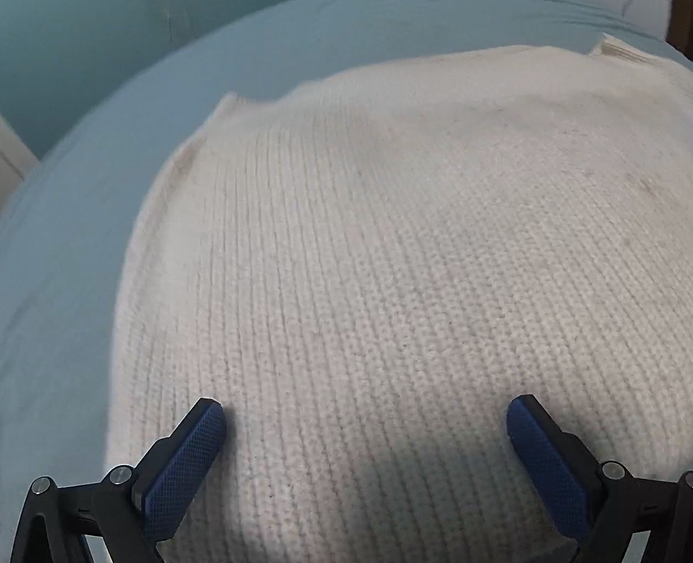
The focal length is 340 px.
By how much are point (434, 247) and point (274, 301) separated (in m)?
0.068

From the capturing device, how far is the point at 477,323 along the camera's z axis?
0.364 ft

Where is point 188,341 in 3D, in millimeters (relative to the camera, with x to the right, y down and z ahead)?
(-69, 25, 133)

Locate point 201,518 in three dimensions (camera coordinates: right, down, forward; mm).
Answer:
(-52, 81, 89)

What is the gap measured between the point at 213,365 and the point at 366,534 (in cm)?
8.4

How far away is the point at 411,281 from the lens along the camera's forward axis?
12.7 cm

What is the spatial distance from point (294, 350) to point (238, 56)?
0.468 m

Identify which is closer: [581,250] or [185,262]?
[581,250]

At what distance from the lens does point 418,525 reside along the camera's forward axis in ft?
0.262

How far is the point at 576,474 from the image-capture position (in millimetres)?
56

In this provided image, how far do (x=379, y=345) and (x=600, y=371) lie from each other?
0.262 feet

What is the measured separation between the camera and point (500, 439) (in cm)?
8.8

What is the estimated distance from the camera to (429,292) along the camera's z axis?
12.2cm

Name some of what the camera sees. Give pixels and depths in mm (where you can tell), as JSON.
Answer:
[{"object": "cream knitted sweater", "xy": [415, 262], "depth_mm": 131}, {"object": "blue bed sheet", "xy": [59, 278]}]

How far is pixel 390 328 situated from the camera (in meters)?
0.118

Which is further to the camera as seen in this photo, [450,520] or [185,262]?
[185,262]

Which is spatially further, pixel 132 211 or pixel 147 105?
pixel 147 105

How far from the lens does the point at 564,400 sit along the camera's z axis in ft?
0.289
